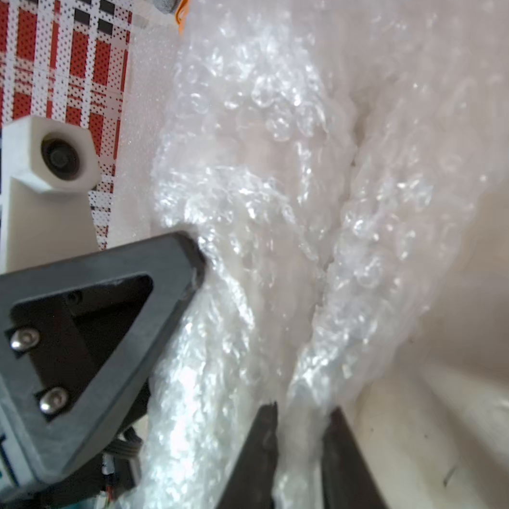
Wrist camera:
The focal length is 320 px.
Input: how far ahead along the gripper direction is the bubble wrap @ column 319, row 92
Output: About 3.8 centimeters.
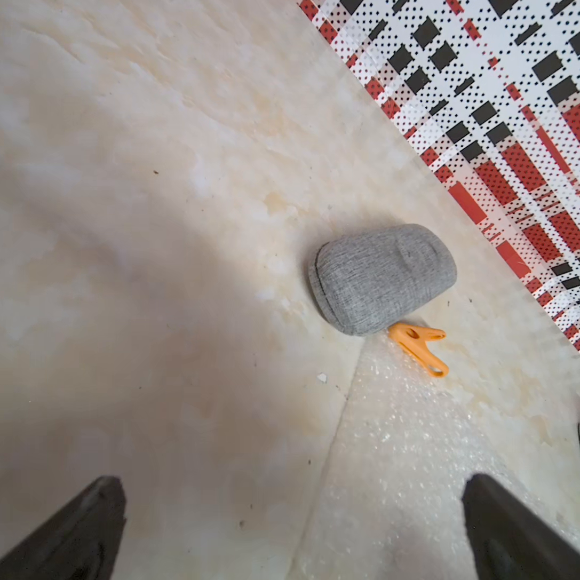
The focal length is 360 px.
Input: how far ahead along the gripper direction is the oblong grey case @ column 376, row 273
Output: About 13.9 centimeters.
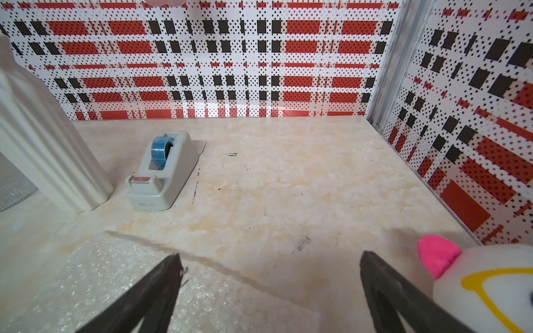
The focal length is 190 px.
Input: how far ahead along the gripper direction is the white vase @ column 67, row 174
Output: About 12.9 centimeters.
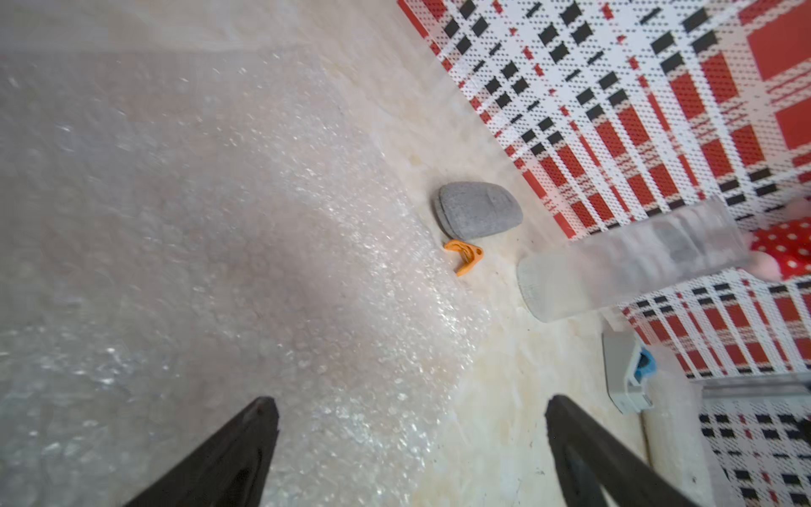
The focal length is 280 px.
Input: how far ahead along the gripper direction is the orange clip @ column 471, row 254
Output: About 21.2 centimeters.
